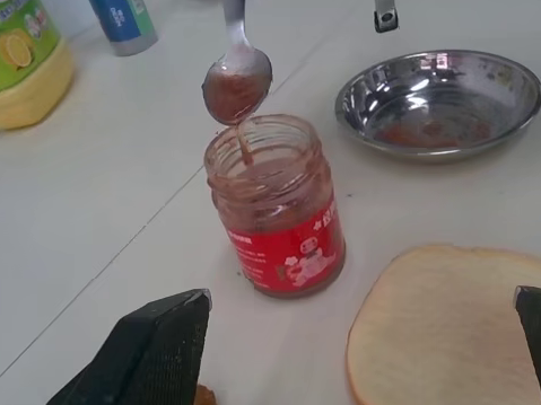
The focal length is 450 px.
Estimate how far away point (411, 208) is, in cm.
26.9
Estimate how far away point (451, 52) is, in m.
0.348
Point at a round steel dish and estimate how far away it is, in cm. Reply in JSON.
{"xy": [437, 105], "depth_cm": 33.6}
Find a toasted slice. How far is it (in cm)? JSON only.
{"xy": [441, 368], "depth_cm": 18.5}
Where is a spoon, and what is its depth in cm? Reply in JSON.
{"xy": [237, 82], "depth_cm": 18.1}
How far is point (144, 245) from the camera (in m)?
0.287
